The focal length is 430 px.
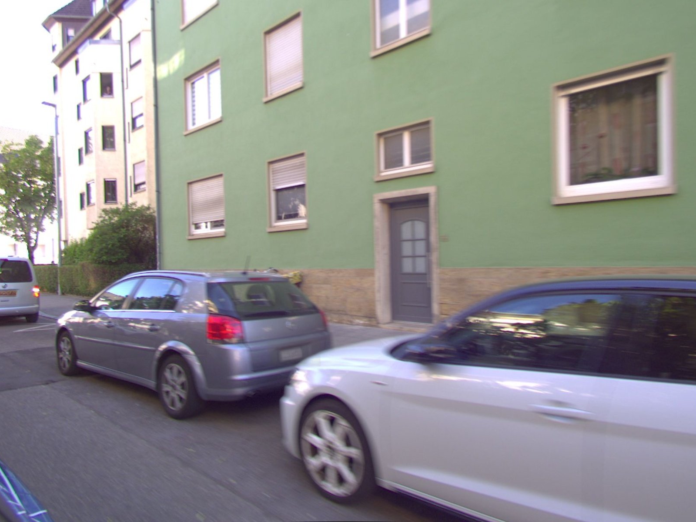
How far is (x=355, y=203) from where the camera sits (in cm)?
839

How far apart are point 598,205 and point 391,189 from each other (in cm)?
334

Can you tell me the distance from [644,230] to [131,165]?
19.9m

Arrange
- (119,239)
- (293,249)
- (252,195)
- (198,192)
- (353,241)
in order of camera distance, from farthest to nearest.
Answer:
(119,239) → (198,192) → (252,195) → (293,249) → (353,241)

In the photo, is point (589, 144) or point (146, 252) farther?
point (146, 252)

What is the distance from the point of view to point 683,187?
16.8ft

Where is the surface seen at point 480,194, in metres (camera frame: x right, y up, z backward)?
(2.07, 1.01, -6.75)

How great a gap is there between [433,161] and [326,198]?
2.45 m

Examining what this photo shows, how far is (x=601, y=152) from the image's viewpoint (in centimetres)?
607

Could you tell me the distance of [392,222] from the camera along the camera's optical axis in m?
8.17

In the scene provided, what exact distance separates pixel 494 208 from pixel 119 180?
21676 mm

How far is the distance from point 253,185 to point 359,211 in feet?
11.3

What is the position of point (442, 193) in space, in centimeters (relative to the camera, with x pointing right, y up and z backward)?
(156, 109, -718)

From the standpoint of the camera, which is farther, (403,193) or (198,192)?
(198,192)

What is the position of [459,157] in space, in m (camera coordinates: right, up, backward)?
(1.79, 1.62, -6.98)

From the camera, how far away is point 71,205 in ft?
92.2

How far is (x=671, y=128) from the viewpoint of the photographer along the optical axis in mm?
5300

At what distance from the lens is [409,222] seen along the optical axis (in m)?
7.98

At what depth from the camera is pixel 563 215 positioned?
5.98 metres

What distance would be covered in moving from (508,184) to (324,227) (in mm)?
3851

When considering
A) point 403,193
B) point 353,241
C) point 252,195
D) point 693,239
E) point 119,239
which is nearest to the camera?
point 693,239

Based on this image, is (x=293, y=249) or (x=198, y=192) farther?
(x=198, y=192)

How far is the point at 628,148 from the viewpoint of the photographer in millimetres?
5880
